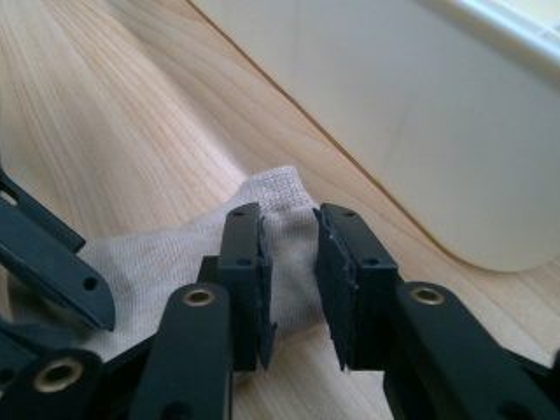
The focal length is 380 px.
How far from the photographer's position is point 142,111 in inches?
6.74

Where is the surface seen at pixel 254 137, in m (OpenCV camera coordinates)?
(-0.011, -0.032, 0.166)

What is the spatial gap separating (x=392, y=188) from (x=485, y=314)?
52mm

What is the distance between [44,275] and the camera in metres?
0.080

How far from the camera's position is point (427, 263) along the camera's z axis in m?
0.138

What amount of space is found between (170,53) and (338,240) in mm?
160

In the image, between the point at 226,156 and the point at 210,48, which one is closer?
the point at 226,156

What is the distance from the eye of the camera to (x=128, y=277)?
3.47 inches

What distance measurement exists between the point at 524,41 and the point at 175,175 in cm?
11.8

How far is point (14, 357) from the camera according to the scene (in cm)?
7.4

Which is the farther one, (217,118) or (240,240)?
(217,118)

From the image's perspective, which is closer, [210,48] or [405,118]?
[405,118]

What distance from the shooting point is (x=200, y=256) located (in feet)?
0.301

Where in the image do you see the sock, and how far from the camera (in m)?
(160, 265), 0.090 m

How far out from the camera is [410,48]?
0.105 metres

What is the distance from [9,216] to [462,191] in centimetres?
12.0

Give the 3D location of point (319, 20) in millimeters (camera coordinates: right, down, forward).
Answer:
(13, -65, 131)

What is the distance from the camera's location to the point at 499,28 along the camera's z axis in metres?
0.083
